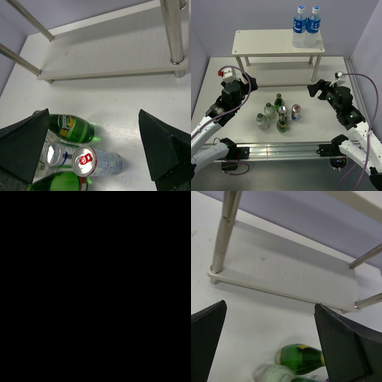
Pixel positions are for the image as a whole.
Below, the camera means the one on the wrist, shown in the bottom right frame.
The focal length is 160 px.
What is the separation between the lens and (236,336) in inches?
15.14

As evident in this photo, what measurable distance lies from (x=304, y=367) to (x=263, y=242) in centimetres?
34.7

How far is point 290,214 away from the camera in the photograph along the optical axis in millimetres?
575

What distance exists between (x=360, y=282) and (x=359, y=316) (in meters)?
0.169

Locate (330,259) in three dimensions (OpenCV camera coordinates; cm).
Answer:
(15.7, -9.9, 57.6)

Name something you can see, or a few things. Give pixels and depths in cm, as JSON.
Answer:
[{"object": "green bottle", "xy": [306, 358], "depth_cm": 30.9}]

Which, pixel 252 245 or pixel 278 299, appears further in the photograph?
pixel 278 299

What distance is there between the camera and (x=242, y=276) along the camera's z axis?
385mm

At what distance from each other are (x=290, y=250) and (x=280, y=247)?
0.115 feet

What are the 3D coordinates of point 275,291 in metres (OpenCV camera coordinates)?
(-0.031, 0.014, 0.418)

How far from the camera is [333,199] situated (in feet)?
1.712

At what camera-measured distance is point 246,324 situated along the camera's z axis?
407 millimetres

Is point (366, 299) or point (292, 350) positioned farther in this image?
point (366, 299)

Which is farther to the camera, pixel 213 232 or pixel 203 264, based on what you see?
pixel 213 232

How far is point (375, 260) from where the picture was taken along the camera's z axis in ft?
2.632

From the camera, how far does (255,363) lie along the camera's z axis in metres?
0.380

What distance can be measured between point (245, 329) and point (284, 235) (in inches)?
15.18

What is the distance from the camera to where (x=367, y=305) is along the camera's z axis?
514mm
